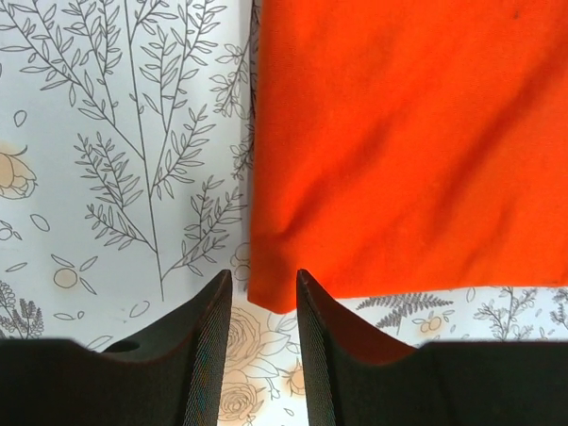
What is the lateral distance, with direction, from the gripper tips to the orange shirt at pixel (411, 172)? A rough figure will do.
7 cm right
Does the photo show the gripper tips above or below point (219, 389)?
above
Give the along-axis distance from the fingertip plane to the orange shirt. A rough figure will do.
roughly 5 cm
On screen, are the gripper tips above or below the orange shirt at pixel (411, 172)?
below
